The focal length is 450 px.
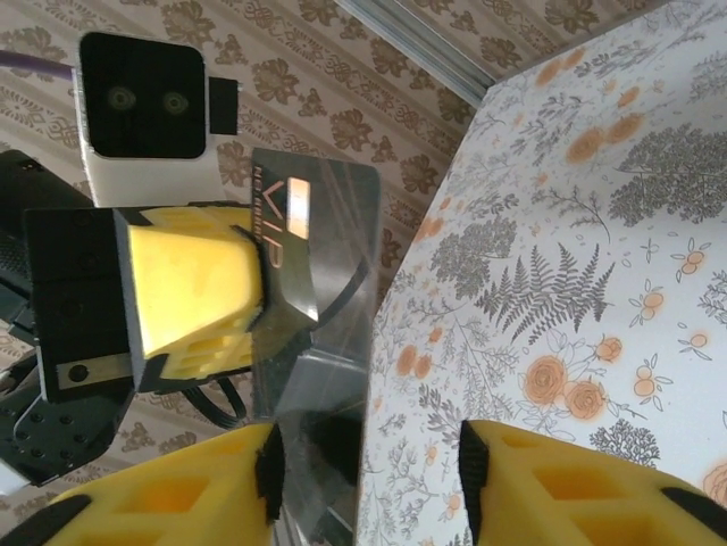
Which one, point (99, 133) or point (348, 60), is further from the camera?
point (348, 60)

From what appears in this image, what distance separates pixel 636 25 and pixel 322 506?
55.0 centimetres

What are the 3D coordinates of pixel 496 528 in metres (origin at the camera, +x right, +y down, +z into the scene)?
(0.021, 0.041, 0.071)

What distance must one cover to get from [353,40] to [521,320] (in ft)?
1.723

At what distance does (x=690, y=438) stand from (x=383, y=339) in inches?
16.11

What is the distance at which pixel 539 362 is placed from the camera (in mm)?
364

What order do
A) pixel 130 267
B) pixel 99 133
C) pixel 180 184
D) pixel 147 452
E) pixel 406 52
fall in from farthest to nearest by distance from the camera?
1. pixel 406 52
2. pixel 147 452
3. pixel 180 184
4. pixel 99 133
5. pixel 130 267

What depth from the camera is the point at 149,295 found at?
11.0 cm

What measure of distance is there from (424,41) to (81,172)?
0.539 m

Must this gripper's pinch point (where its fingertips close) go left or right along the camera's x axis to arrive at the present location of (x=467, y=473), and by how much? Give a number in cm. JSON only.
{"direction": "right", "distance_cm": 1.9}

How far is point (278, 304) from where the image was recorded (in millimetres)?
98

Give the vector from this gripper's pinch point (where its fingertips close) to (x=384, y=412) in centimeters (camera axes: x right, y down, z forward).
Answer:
(2.0, 13.2, 44.0)

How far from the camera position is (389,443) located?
49.7cm

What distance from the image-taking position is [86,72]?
14.6 cm

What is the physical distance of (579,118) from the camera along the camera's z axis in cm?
46.1

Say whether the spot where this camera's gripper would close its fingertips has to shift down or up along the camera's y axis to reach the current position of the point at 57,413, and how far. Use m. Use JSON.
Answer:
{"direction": "down", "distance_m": 0.037}

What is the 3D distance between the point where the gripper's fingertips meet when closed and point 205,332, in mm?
49

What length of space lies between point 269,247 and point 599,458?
0.075 m

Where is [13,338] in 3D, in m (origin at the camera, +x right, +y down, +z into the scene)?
(-0.438, 0.081, 0.542)

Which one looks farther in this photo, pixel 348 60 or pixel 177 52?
pixel 348 60

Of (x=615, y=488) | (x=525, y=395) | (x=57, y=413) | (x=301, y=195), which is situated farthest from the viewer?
(x=525, y=395)

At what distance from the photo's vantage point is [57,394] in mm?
151

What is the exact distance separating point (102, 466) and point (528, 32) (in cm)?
86.3

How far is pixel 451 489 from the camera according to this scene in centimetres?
38.2

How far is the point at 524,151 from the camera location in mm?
527

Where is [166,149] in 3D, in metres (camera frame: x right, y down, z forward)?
(-0.076, -0.047, 0.167)
